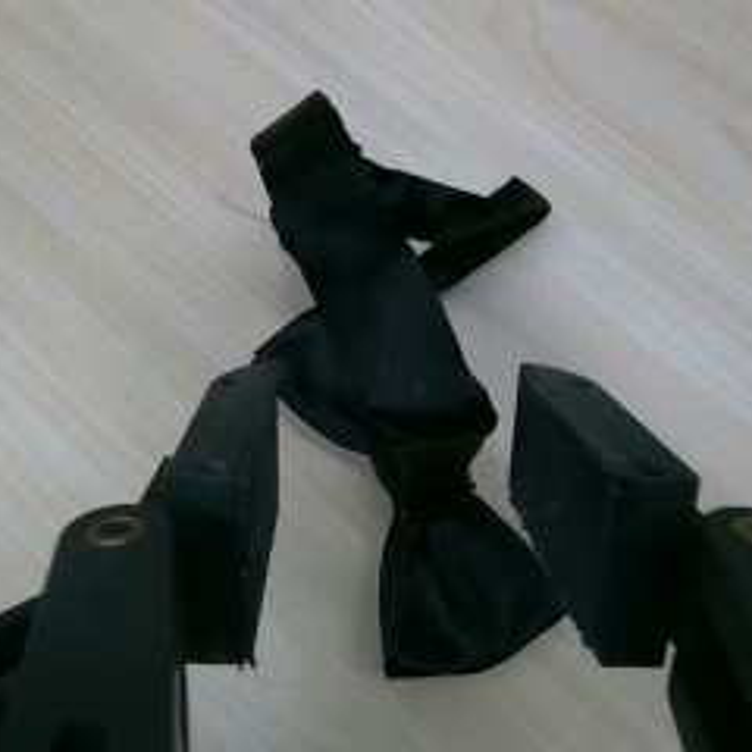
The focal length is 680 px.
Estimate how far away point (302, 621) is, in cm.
17.7
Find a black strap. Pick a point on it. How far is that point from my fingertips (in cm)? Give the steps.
Where the fingertips would meet: pixel (391, 415), depth ~ 11.2 cm
Black strap: pixel (380, 383), depth ~ 14.6 cm
Forward = object depth - fingertip depth = 14.6 - 11.2 = 3.4 cm
Right of the fingertips ~ 0.0 cm
Down from the fingertips ~ -0.5 cm
Total distance = sqrt(forward**2 + right**2 + down**2) = sqrt(3.4**2 + 0.0**2 + (-0.5)**2) = 3.4 cm
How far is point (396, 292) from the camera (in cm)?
14.6
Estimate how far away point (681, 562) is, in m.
0.073
